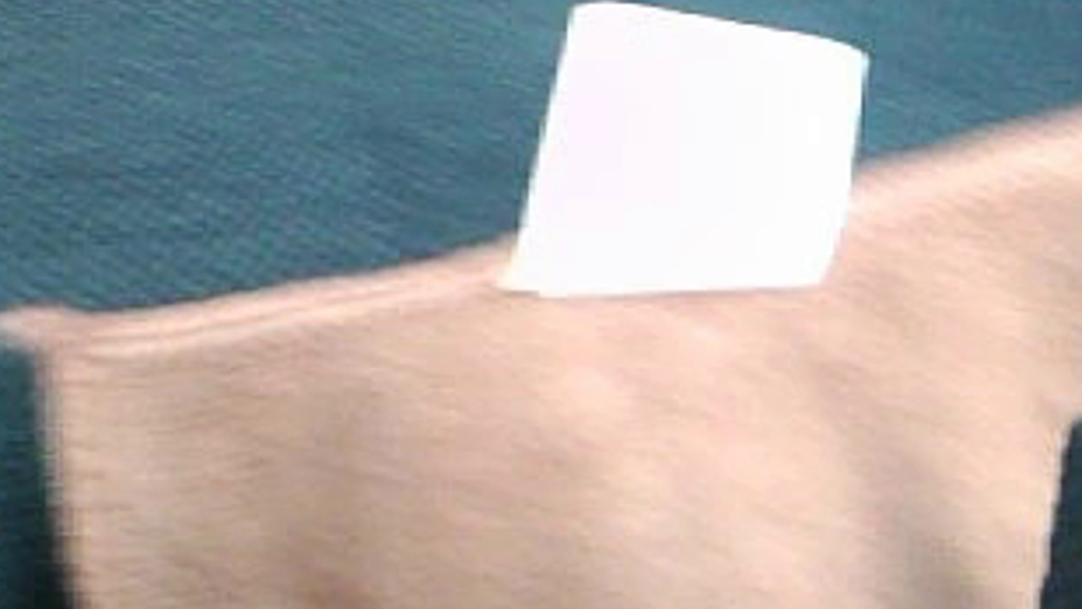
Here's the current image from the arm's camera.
The span of the small white tag from edge to edge is 4 cm.
